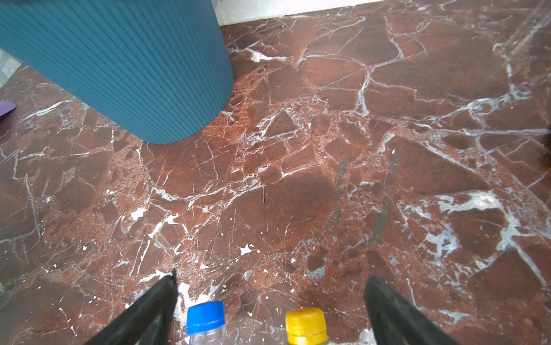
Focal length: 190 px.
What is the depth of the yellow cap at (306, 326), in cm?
13.8
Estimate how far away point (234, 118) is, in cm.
28.9
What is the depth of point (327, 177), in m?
0.224
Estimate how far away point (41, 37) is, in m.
0.147
